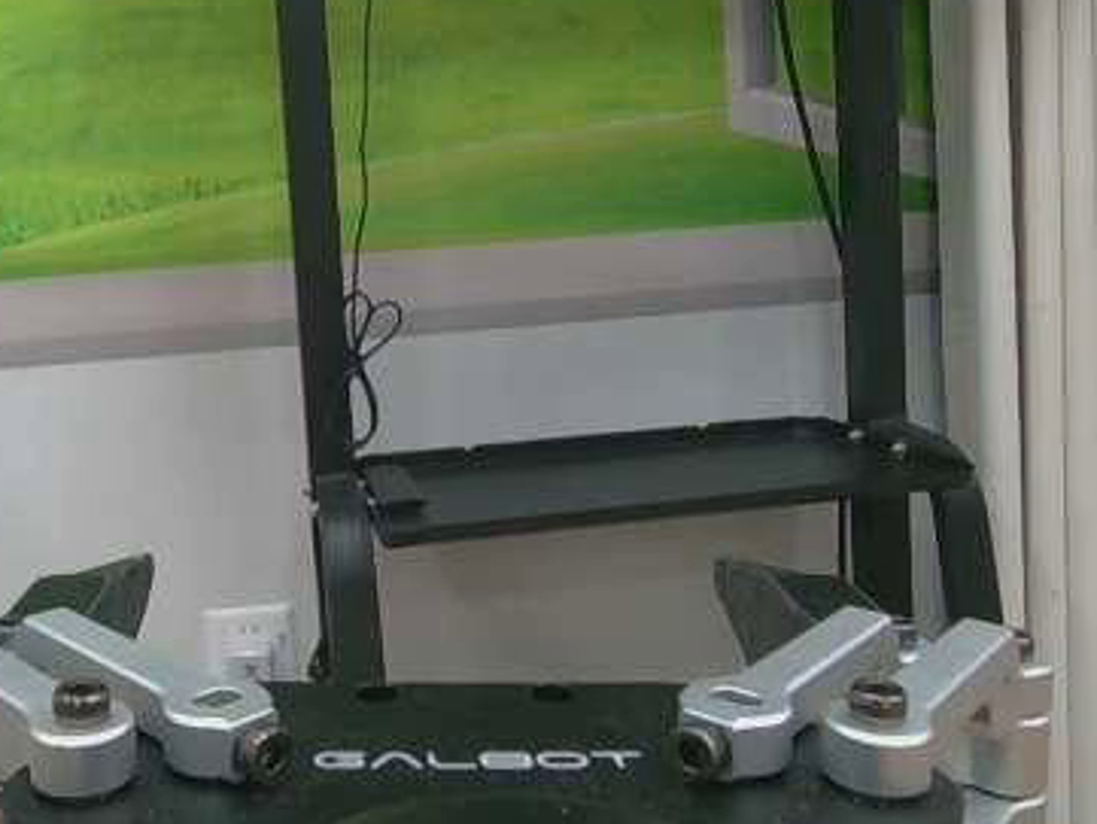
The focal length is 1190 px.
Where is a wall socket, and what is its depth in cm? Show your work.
Position in the image: (247, 640)
Opposite edges: (204, 648), (291, 640)
Apparent span = √((291 - 204)² + (648 - 640)²) = 87 px
True span ≈ 8.8 cm
Depth = focal length · true span / apparent span = 1190 · 8.8 / 87 = 120.4 cm
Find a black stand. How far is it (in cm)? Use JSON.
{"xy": [873, 463], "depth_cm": 99.8}
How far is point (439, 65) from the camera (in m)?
1.16
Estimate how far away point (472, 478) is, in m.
1.03
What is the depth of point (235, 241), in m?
1.16
